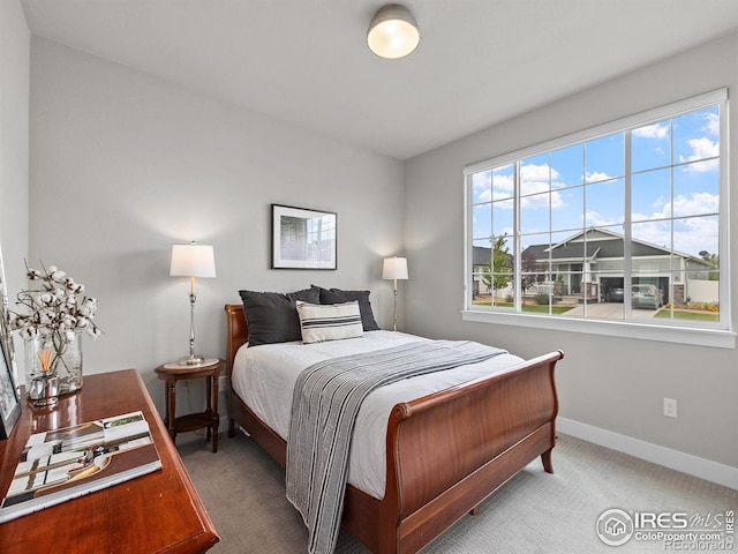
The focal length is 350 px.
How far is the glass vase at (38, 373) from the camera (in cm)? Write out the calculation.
Endpoints: (47, 335), (47, 406)
Physical size ≈ 26.8 cm
Apparent size = 406 − 335 = 71 px
Depth = focal length × physical size ÷ apparent size = 350 × 26.8 ÷ 71 = 132.1 cm
